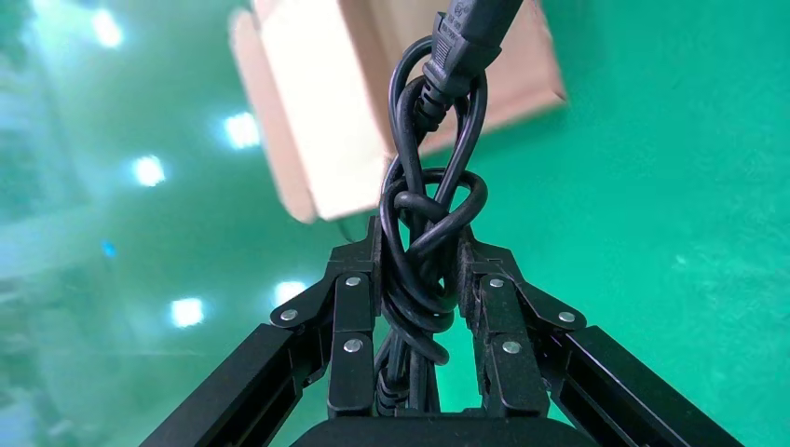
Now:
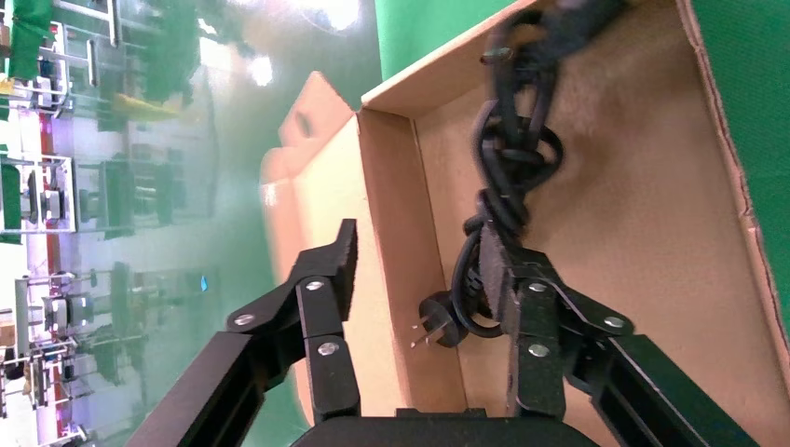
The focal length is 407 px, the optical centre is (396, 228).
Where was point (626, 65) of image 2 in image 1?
out of view
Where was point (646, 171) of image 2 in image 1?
out of view
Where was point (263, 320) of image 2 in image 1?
on the gripper
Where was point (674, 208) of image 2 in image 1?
out of view
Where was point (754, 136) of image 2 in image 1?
out of view
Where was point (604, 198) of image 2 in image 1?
out of view
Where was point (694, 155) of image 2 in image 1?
out of view
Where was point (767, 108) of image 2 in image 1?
out of view
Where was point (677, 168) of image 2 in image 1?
out of view
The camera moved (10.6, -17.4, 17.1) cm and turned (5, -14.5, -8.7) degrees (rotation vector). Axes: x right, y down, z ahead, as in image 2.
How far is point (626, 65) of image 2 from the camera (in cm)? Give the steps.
In image 1: out of view, so can't triangulate
Estimated depth: about 20.1 cm
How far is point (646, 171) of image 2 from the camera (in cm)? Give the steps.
In image 1: out of view, so can't triangulate
Estimated depth: about 19.8 cm
